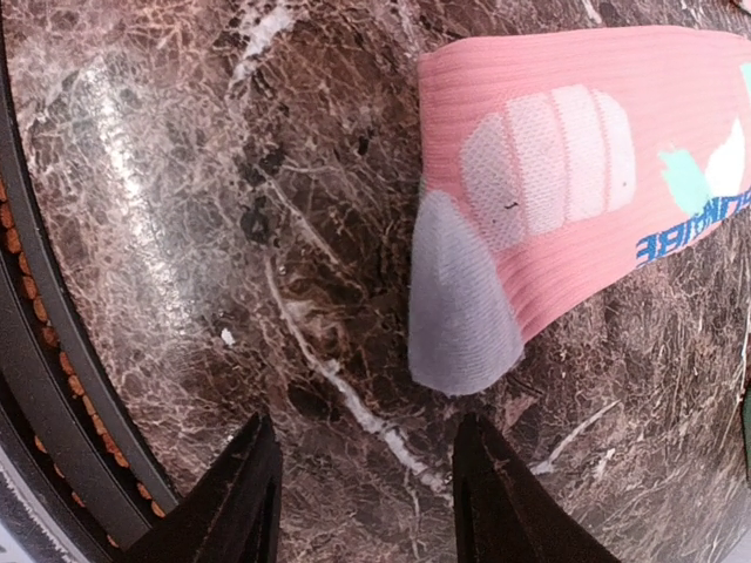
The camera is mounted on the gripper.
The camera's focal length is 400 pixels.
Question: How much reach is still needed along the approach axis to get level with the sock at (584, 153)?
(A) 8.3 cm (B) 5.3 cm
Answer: (B) 5.3 cm

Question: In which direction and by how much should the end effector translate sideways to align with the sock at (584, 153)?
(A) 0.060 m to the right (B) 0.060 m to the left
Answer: (A) 0.060 m to the right

